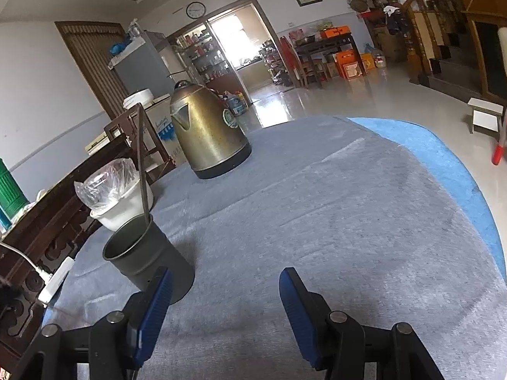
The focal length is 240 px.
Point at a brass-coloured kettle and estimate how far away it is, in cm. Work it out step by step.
Location: (214, 144)
Edge pixels: (178, 140), (230, 111)
Span in pixels = √((230 − 178)² + (140 − 111)²) = 60 px
Actual span ≈ 13.8 cm
Distance = focal length × actual span ÷ span in pixels = 240 × 13.8 ÷ 60 = 55.2 cm
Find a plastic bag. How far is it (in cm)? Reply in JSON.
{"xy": [107, 186], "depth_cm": 49.7}
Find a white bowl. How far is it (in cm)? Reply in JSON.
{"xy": [128, 206], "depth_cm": 52.4}
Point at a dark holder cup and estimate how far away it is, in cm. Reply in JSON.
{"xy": [139, 248], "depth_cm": 24.3}
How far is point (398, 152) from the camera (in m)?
0.270
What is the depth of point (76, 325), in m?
0.333
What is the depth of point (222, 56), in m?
3.865
